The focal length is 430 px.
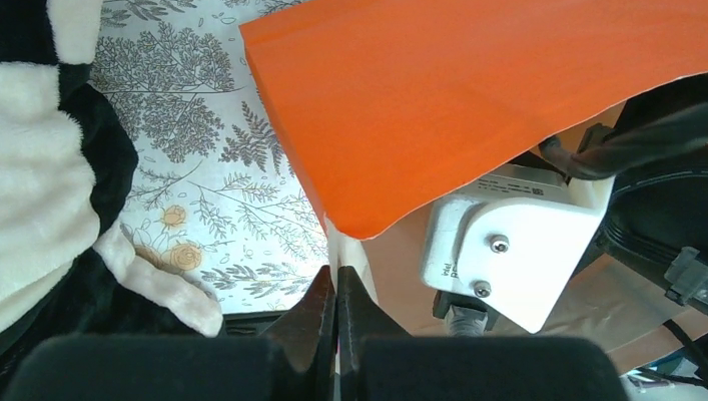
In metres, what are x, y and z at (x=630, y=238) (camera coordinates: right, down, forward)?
(0.108, 0.015, 0.168)

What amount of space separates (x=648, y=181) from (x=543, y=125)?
0.148 ft

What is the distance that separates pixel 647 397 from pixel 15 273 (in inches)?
28.39

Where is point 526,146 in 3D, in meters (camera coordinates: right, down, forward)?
(0.057, -0.018, 0.145)

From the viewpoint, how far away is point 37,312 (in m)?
0.241

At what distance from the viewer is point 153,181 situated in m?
0.360

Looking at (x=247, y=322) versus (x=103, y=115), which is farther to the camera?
(x=247, y=322)

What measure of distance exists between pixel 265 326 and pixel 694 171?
367mm

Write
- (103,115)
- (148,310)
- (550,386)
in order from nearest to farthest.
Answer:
(550,386) → (103,115) → (148,310)

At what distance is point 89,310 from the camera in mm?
274

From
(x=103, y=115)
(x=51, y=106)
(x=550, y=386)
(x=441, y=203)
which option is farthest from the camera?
(x=103, y=115)

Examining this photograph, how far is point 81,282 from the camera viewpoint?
275mm

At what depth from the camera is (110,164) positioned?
0.296 meters

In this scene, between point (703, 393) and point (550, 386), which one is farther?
point (703, 393)

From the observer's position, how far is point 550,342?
34 mm

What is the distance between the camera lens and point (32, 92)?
9.64 inches

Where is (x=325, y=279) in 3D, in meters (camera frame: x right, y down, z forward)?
(-0.008, 0.023, 0.125)

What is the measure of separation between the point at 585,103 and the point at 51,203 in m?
0.281

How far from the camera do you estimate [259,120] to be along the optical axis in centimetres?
36.7

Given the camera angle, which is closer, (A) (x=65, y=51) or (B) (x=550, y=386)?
(B) (x=550, y=386)

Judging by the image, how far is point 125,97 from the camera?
0.338 meters

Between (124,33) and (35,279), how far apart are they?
194mm

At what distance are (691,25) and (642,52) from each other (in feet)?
0.088
